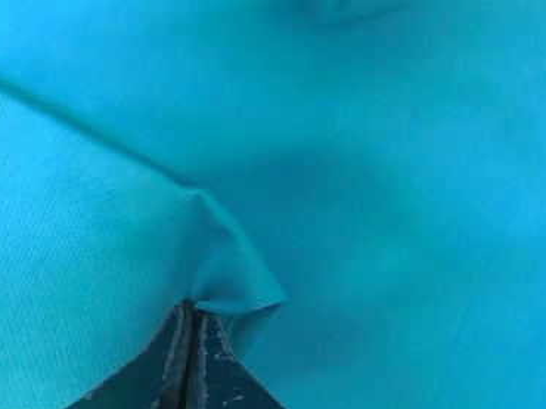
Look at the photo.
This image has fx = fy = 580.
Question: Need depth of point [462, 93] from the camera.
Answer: 161 mm

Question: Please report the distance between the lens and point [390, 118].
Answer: 156 mm

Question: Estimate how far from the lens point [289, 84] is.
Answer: 148 mm

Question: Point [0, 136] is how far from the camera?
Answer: 129 mm

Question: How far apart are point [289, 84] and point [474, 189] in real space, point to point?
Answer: 60 mm

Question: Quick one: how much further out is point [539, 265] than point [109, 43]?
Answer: 40 mm

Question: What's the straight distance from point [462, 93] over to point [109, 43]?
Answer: 92 mm

